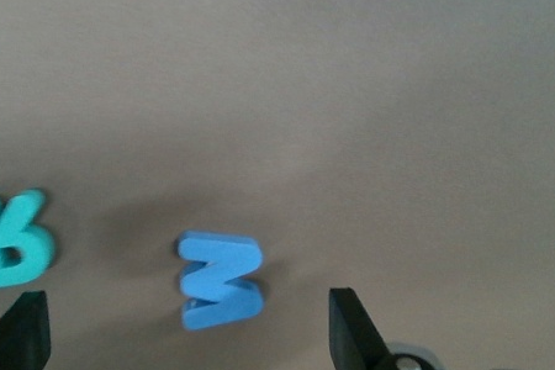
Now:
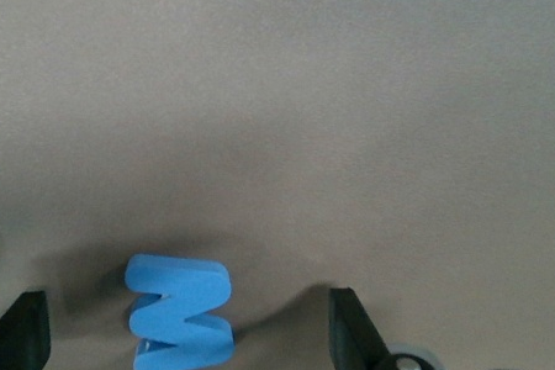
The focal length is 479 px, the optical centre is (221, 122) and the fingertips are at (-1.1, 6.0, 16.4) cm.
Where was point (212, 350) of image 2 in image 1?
[246, 307]
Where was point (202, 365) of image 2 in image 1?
[238, 318]
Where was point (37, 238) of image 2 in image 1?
[105, 218]
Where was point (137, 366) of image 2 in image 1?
[185, 320]
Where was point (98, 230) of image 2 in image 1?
[154, 211]
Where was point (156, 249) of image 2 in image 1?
[202, 226]
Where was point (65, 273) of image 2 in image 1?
[128, 245]
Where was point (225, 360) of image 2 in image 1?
[256, 314]
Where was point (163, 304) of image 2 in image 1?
[207, 270]
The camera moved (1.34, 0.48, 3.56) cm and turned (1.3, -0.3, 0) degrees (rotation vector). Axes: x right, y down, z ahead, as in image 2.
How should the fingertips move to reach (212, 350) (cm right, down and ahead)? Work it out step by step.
Same point in image 1: (246, 307)
Lens distortion: small
With the camera's turn undone = (246, 307) rotated by (-1.3, 0.3, 0) degrees = (249, 320)
Parallax in x = 249 - 212 = 37 px
Pixels from centre = 249 - 221 = 28 px
Depth = (focal length · move right - pixels from centre · move ahead) / parallax = (479 · 1.34 - 28 · 3.56) / 37 = (641.86 - 99.68) / 37 = 542.18 / 37 = 14.7 cm
Right of the camera = (x - centre x) · depth / focal length = (212 - 221) · 14.7 / 479 = -0.3 cm
Down from the camera = (y - centre y) · depth / focal length = (350 - 122) · 14.7 / 479 = 7.0 cm
From the fingertips = (right, down, depth) - fingertips = (-0.3, 7.0, 14.7) - (-1.1, 6.0, 16.4) = (0.8, 1.0, -1.7) cm
Between the fingers? yes
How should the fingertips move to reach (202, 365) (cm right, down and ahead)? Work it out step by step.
Same point in image 1: (238, 318)
Lens distortion: small
With the camera's turn undone = (238, 318) rotated by (-1.3, 0.3, 0) degrees = (241, 331)
Parallax in x = 241 - 202 = 39 px
Pixels from centre = 241 - 221 = 20 px
Depth = (focal length · move right - pixels from centre · move ahead) / parallax = (479 · 1.34 - 20 · 3.56) / 39 = (641.86 - 71.2) / 39 = 570.66 / 39 = 14.6 cm
Right of the camera = (x - centre x) · depth / focal length = (202 - 221) · 14.6 / 479 = -0.6 cm
Down from the camera = (y - centre y) · depth / focal length = (365 - 122) · 14.6 / 479 = 7.4 cm
From the fingertips = (right, down, depth) - fingertips = (-0.6, 7.4, 14.6) - (-1.1, 6.0, 16.4) = (0.5, 1.4, -1.8) cm
Between the fingers? maybe
